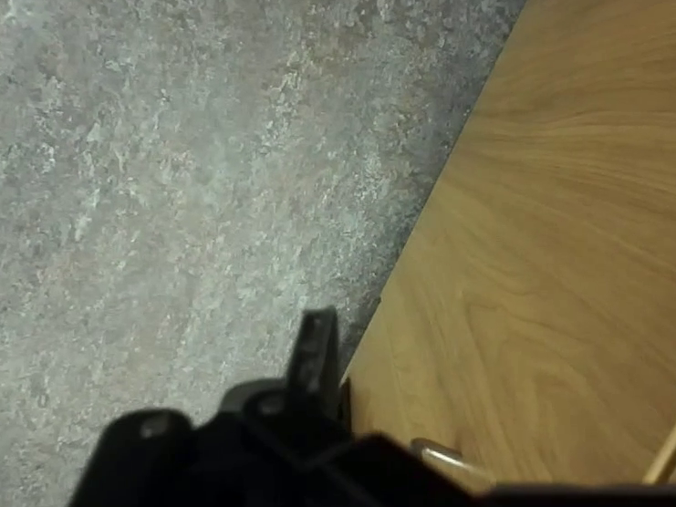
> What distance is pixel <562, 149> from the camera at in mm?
456 millimetres
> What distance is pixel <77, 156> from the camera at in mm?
864 millimetres
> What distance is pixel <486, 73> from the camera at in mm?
838 millimetres
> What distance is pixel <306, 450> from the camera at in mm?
103 millimetres
